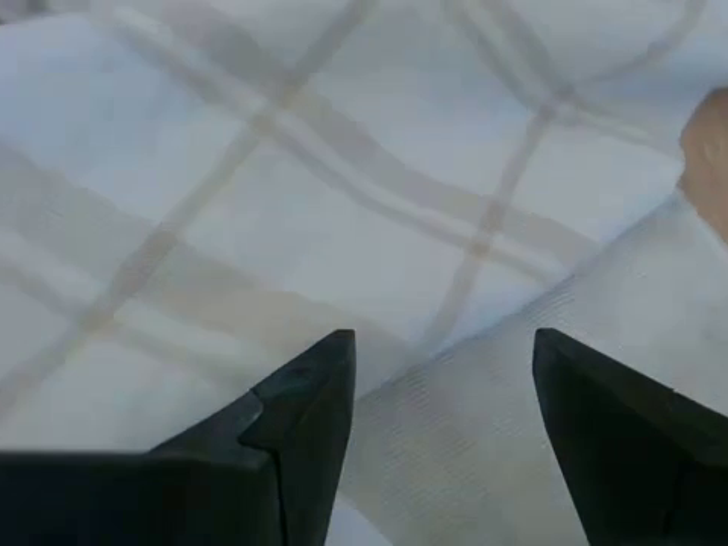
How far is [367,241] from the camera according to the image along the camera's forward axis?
0.153m

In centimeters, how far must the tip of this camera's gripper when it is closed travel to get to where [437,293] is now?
4.1

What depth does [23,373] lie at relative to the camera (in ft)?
0.454

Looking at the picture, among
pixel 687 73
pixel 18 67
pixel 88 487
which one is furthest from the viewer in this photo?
pixel 687 73

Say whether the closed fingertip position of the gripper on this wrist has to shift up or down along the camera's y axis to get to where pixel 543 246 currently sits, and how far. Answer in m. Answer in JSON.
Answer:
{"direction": "up", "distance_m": 0.027}

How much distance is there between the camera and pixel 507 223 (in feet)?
0.525

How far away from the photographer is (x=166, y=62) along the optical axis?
0.143 metres

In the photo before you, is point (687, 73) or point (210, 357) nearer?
point (210, 357)

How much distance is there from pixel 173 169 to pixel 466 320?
9.6 centimetres

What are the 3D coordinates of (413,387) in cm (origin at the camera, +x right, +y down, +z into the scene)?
(1.5, 3.5, 14.9)

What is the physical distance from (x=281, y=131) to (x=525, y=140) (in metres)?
0.086

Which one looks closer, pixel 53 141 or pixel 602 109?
pixel 53 141

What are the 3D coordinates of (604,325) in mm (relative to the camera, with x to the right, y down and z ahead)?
(81, 18, 159)

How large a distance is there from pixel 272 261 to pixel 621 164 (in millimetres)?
126

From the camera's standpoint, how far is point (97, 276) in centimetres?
14.9

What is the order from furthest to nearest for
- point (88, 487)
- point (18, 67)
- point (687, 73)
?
point (687, 73)
point (18, 67)
point (88, 487)

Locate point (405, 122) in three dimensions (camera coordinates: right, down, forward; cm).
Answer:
(1.4, -5.1, 16.4)

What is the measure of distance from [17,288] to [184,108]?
70 millimetres

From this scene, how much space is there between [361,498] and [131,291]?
8.9 centimetres

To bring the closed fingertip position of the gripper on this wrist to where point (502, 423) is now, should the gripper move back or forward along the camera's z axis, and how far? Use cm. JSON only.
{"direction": "forward", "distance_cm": 3.9}

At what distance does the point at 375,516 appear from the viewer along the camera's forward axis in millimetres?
137

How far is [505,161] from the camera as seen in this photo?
0.170 metres

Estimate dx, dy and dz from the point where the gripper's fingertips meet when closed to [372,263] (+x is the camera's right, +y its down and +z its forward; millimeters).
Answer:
(-16, -22, 42)

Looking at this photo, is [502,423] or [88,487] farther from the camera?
[502,423]

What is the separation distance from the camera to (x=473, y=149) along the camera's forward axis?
0.170m

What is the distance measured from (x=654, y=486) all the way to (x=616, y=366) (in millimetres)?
23

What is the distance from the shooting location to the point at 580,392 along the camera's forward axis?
82 mm
